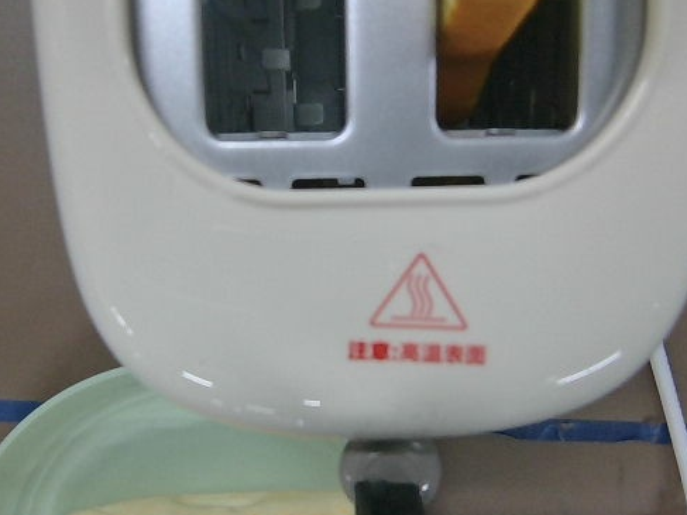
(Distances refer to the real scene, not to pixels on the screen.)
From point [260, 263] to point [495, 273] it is 0.043 meters.
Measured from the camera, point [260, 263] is 0.119 meters away.
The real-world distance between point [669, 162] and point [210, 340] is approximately 0.090 meters.
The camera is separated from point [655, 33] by 0.115 meters.
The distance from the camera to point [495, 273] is 0.119 meters.
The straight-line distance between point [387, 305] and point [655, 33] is 0.067 meters.
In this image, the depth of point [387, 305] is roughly 0.119 meters.
